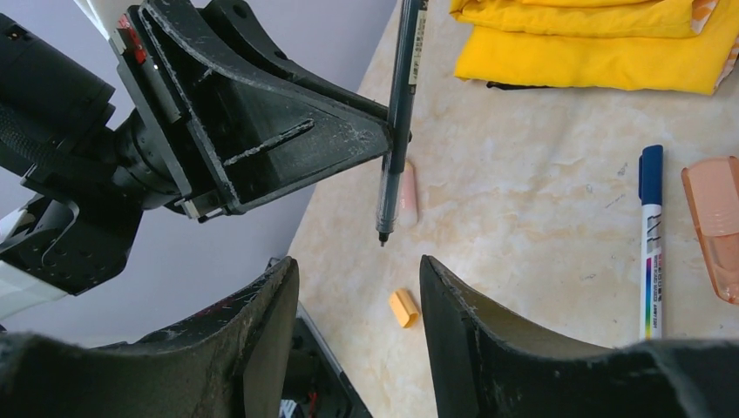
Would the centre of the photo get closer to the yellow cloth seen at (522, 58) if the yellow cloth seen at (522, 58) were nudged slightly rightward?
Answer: no
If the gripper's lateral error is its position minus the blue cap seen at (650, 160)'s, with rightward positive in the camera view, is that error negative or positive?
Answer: negative
